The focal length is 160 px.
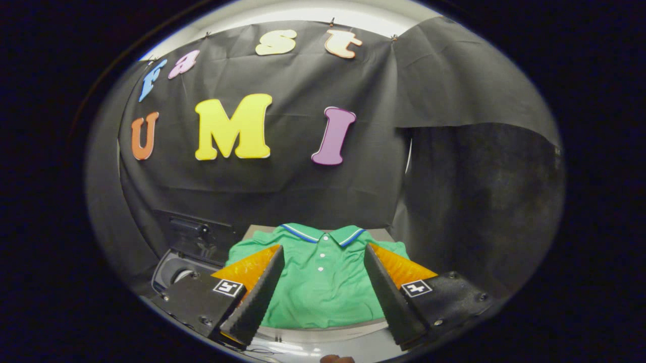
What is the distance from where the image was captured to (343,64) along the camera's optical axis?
1.738 feet

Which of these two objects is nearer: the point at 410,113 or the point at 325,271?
the point at 325,271

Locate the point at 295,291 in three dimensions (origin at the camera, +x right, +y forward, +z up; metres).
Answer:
(-0.048, 0.185, -0.186)

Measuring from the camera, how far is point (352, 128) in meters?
0.648

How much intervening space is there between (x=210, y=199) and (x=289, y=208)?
16.27 inches

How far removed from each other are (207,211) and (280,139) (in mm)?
572

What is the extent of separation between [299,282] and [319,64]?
0.828m

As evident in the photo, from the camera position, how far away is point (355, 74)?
555 millimetres

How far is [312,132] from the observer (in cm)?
62.9

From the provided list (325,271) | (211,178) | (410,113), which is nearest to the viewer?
(325,271)

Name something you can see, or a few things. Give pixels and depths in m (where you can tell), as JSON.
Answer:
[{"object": "green polo shirt", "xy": [323, 282], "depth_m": 0.209}, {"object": "dark washing machine", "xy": [176, 269]}, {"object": "light table", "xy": [323, 334]}]

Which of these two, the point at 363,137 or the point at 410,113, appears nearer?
the point at 410,113

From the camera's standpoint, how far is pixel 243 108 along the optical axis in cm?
52.6

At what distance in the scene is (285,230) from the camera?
0.338m

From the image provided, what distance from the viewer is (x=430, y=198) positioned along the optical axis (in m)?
0.536

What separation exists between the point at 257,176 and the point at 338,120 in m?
0.436

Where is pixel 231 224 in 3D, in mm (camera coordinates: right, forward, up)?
(-496, 711, -243)

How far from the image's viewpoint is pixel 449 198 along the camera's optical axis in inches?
17.39
